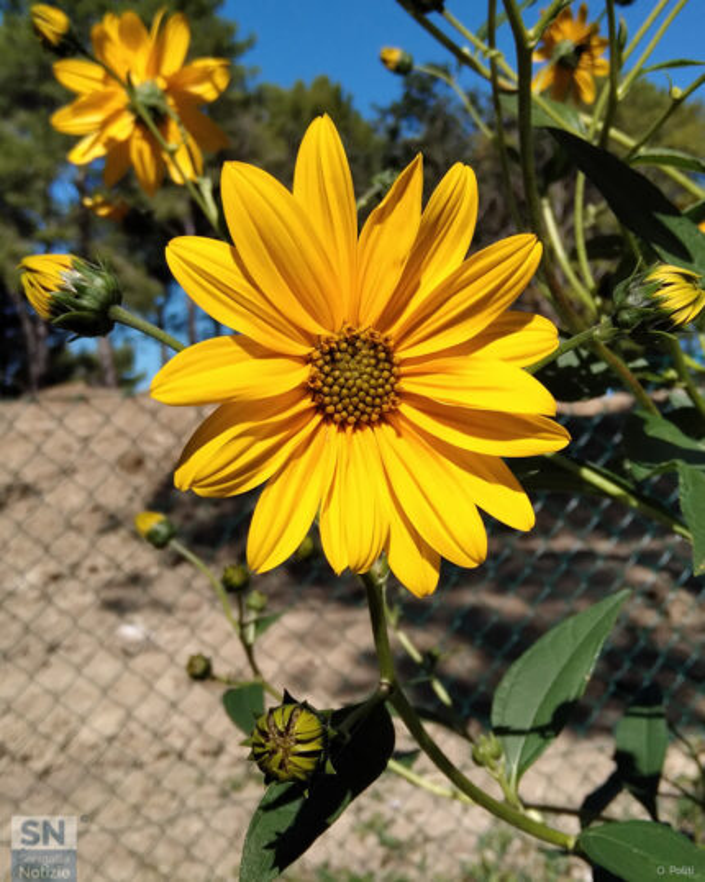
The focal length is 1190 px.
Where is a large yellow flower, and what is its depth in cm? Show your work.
Position in the image: (363, 366)
Edges: (300, 146), (435, 586)
Span in pixels = √((435 − 300)² + (586 − 146)²) = 460 px
Physical span ≈ 8.1 cm
Distance from the camera = focal length × physical span ÷ span in pixels = 1190 × 8.1 ÷ 460 = 21.0 cm
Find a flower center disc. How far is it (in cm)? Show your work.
Position in the image: (354, 376)
Edges: (353, 425), (354, 328)
Span in pixels = √((354 − 353)² + (425 − 328)²) = 97 px
Physical span ≈ 1.8 cm
Distance from the camera = focal length × physical span ÷ span in pixels = 1190 × 1.8 ÷ 97 = 22.1 cm
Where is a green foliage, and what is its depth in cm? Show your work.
Position in the image: (548, 684)
Edges: (507, 777), (622, 591)
Span in pixels = √((622 − 507)² + (777 − 591)²) = 219 px
Physical span ≈ 5.2 cm
Distance from the camera = focal length × physical span ÷ span in pixels = 1190 × 5.2 ÷ 219 = 28.3 cm
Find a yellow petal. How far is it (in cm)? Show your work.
Position in the image: (330, 207)
Edges: (313, 120), (350, 318)
Span in pixels = √((350 − 313)² + (318 − 120)²) = 201 px
Physical span ≈ 3.4 cm
Distance from the camera = focal length × physical span ÷ span in pixels = 1190 × 3.4 ÷ 201 = 20.1 cm
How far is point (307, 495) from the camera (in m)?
0.210
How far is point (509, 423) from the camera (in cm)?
21.2
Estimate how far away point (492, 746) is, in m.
0.282
